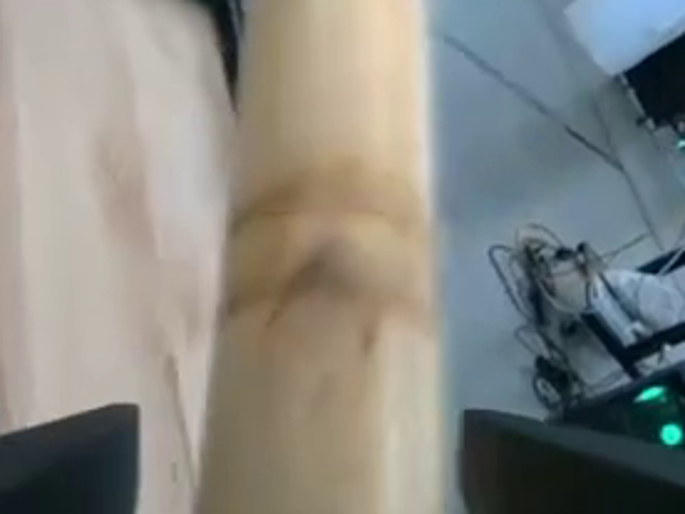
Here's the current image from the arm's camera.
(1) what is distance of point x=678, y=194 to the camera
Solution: Maybe 5.087 meters.
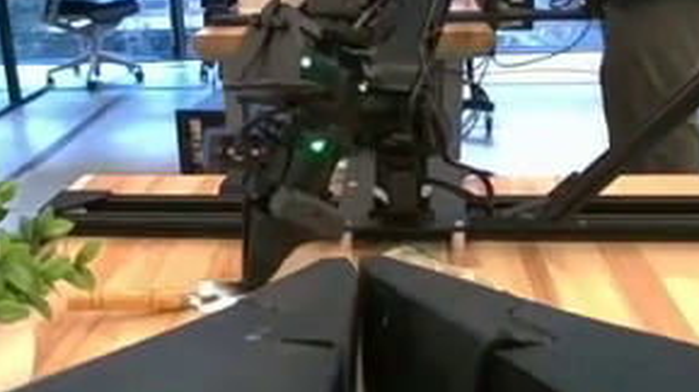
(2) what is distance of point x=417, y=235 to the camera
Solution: Maybe 0.764 meters.
